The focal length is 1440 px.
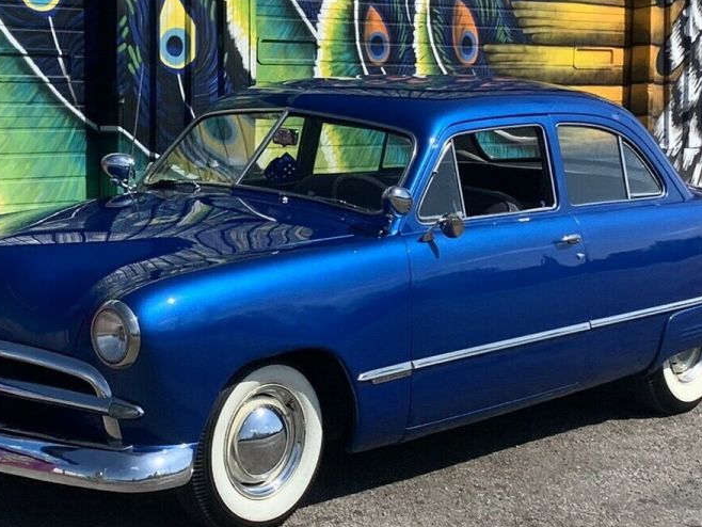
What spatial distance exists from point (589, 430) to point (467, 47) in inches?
207

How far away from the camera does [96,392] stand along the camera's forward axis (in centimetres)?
441

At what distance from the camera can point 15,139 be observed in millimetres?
8490

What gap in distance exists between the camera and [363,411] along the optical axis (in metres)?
4.98

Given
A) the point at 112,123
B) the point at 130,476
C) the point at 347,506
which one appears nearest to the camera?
the point at 130,476

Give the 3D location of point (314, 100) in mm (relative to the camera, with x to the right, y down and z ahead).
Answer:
(-149, -657, 5791)

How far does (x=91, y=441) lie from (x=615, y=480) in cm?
221

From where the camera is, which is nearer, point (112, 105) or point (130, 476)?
point (130, 476)

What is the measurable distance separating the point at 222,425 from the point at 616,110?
8.85 ft

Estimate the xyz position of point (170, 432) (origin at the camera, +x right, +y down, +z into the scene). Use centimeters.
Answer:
(-56, 52, 442)

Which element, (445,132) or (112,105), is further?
(112,105)

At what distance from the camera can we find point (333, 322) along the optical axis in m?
4.82

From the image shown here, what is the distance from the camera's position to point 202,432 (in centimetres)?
451

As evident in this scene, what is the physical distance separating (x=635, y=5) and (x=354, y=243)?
836 cm

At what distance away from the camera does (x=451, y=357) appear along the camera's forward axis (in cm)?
525

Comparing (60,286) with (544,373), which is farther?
(544,373)

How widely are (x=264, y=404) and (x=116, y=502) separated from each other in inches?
30.0

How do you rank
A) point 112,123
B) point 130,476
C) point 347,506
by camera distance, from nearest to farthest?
point 130,476 < point 347,506 < point 112,123

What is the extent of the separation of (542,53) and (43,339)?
7985mm

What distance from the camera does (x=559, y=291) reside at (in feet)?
18.6

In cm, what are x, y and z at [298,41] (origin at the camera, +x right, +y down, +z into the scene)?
(-37, -154, 992)

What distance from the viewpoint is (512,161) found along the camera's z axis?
5.90 metres

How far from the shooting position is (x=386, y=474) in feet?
18.6
